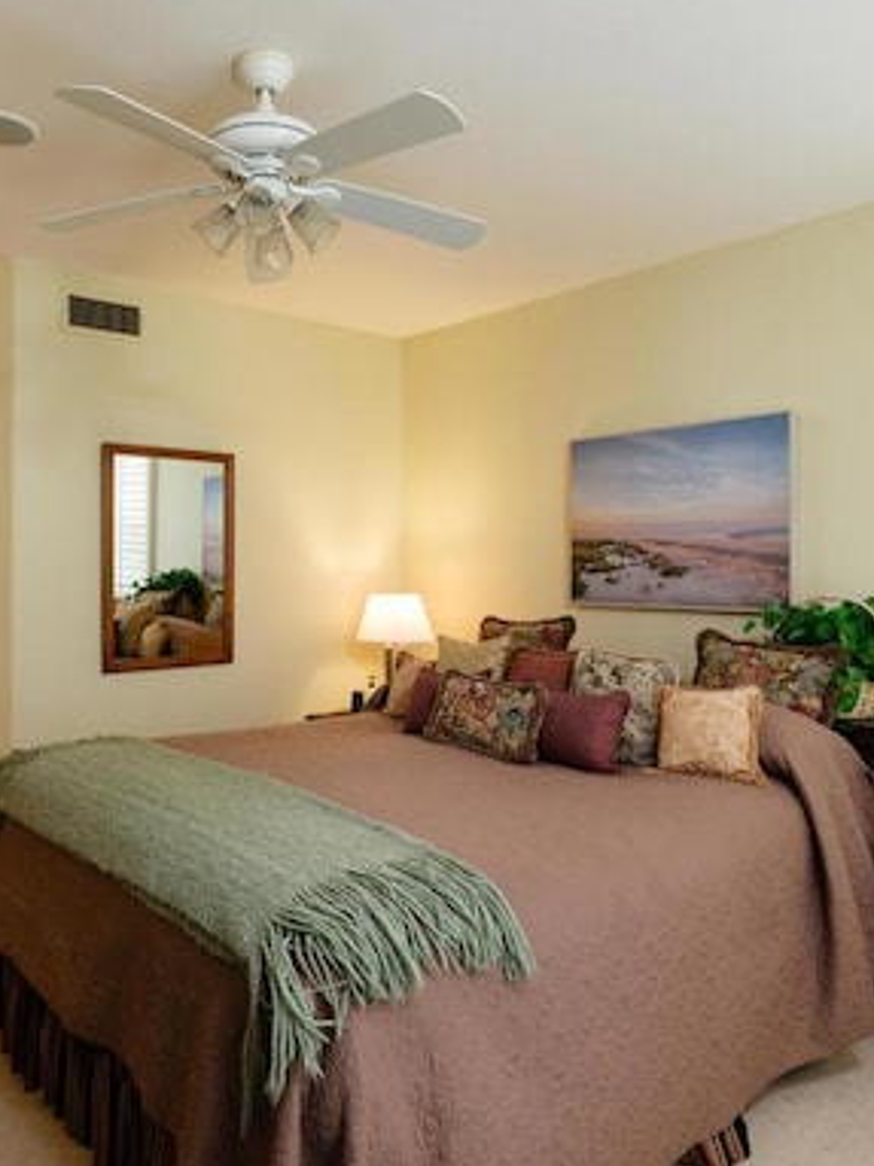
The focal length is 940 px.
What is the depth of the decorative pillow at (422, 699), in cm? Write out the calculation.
Edges: (432, 663), (412, 734)
True span ≈ 28.9 cm
Span in pixels = sqrt((432 - 412)^2 + (734 - 663)^2) = 74 px
Depth = focal length * true span / span in pixels = 940 * 28.9 / 74 = 367.1 cm
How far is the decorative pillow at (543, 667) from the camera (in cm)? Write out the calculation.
Edges: (505, 668), (573, 671)
True span ≈ 25.9 cm
Span in pixels = sqrt((573 - 505)^2 + (671 - 668)^2) = 68 px
Depth = focal length * true span / span in pixels = 940 * 25.9 / 68 = 358.0 cm
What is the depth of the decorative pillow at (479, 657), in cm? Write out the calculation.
Edges: (437, 655), (508, 660)
True span ≈ 29.1 cm
Span in pixels = sqrt((508 - 437)^2 + (660 - 655)^2) = 71 px
Depth = focal length * true span / span in pixels = 940 * 29.1 / 71 = 385.3 cm
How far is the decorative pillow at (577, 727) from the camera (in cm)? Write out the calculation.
Edges: (538, 734), (623, 734)
True span ≈ 28.0 cm
Span in pixels = 623 - 538 = 85 px
Depth = focal length * true span / span in pixels = 940 * 28.0 / 85 = 309.6 cm
